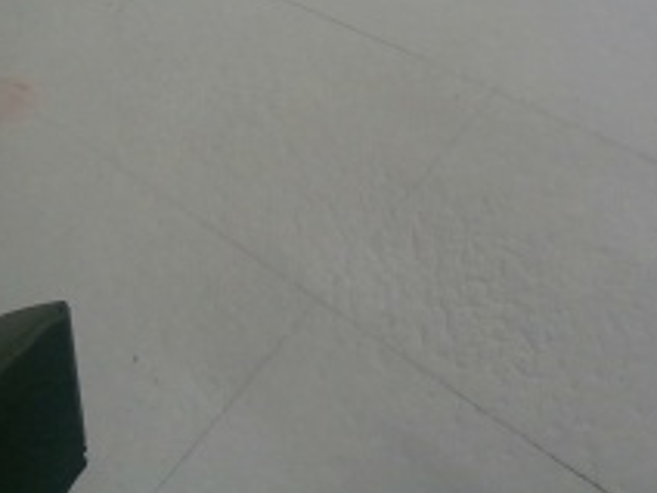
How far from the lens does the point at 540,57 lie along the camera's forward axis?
228 millimetres

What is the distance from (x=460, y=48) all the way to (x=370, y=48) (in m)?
0.032

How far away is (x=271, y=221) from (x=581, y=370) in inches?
3.98

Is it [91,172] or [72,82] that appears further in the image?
[72,82]

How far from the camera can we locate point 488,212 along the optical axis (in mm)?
201

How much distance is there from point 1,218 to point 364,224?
125 millimetres

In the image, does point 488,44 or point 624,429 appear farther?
point 488,44

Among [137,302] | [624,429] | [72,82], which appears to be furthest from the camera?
[72,82]

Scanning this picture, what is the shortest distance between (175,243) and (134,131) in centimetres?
5.2

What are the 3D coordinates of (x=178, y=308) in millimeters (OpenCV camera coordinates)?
(-45, 19, 202)

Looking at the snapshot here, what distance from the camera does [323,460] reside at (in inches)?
6.76

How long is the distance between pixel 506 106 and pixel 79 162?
147 mm

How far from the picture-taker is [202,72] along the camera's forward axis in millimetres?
252

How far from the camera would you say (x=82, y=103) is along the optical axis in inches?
10.01

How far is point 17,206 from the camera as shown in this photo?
23.4 cm

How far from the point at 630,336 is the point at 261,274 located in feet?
0.344

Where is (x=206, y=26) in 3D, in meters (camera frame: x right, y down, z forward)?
(-0.047, -0.084, 0.265)

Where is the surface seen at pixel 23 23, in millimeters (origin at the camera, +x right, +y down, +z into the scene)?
(-126, -92, 285)

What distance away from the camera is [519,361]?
0.578 ft

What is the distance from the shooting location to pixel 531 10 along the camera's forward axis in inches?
9.46

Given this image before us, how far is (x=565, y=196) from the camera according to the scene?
0.199 metres

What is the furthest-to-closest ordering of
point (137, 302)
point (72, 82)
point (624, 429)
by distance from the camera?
point (72, 82) > point (137, 302) > point (624, 429)

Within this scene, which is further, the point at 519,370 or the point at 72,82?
the point at 72,82
